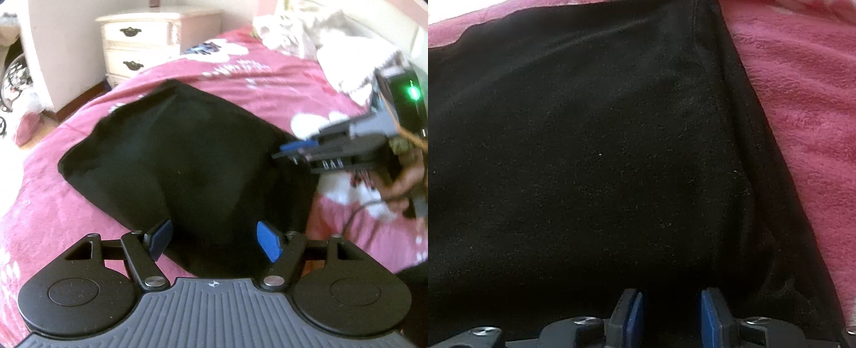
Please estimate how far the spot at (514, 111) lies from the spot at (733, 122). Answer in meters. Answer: 0.108 meters
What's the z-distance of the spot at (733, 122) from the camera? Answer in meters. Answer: 0.195 meters
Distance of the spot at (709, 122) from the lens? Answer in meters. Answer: 0.192 meters
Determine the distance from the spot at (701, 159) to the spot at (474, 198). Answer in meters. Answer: 0.099 meters
